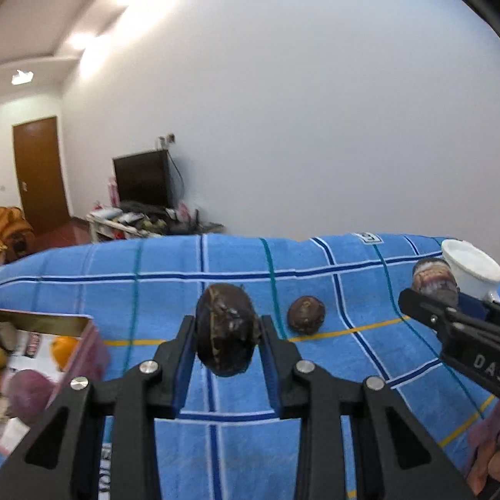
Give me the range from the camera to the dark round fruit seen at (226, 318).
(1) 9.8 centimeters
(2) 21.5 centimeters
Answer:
1
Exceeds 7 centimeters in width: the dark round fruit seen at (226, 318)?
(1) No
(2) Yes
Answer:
1
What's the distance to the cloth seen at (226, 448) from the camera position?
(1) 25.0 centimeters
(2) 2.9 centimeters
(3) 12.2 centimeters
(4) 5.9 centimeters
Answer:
3
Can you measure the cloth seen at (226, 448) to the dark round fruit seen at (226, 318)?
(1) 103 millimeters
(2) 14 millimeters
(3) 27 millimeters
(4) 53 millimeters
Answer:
1
